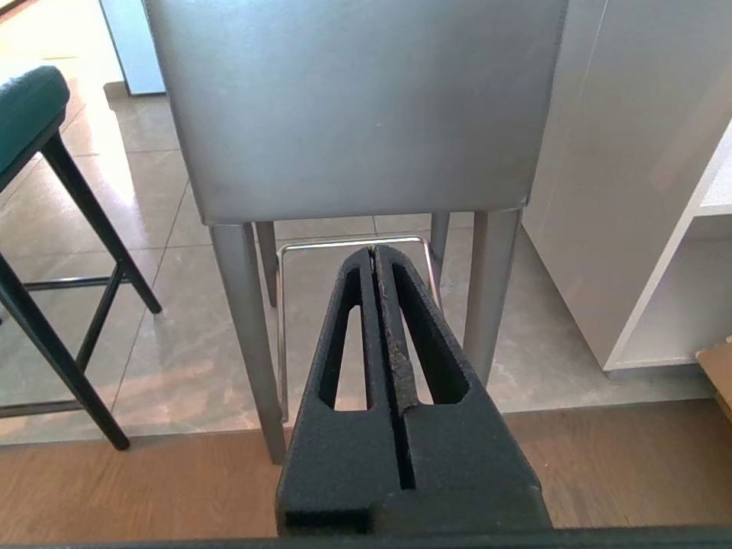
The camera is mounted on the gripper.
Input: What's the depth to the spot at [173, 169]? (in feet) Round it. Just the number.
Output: 6
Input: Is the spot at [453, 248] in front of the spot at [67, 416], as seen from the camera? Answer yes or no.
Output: No.
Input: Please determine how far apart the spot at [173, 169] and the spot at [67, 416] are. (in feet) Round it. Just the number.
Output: 3
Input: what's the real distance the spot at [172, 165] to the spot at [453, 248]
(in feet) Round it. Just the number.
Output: 4
